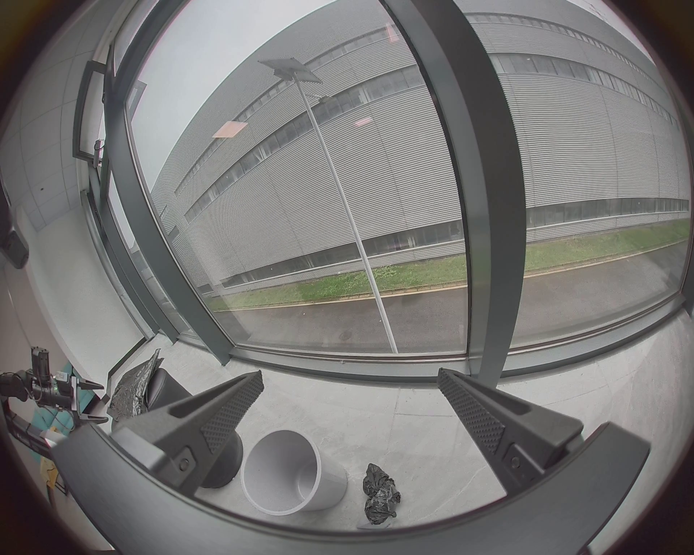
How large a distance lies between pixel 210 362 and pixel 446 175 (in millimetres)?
1708

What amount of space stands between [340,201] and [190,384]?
5.080 ft

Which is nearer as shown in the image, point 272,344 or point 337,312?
point 337,312

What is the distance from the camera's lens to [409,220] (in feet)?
1.411

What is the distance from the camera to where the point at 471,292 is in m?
0.450

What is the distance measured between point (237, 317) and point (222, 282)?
23.7 centimetres

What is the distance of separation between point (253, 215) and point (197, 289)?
0.784 metres

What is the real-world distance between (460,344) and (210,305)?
1312mm

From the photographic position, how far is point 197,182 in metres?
0.572

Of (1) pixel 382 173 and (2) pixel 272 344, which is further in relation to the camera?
(2) pixel 272 344

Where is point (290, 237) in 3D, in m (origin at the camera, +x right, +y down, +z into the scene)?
(-0.178, -0.129, 0.567)

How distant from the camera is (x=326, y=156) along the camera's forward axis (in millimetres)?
409

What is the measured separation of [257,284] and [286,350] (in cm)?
41.0

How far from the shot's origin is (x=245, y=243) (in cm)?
64.6

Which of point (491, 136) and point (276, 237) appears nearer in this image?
point (491, 136)

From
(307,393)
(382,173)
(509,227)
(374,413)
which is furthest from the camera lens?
(307,393)

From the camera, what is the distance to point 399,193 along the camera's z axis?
405mm

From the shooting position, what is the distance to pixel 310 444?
34.7 centimetres

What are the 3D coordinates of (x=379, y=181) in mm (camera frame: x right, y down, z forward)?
(75, -226, 406)

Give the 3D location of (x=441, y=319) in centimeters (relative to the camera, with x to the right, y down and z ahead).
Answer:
(29.5, 12.9, 54.5)

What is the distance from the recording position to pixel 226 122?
0.419 metres

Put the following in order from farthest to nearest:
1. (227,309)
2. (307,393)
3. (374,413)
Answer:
1. (227,309)
2. (307,393)
3. (374,413)

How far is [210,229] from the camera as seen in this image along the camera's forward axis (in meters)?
0.677
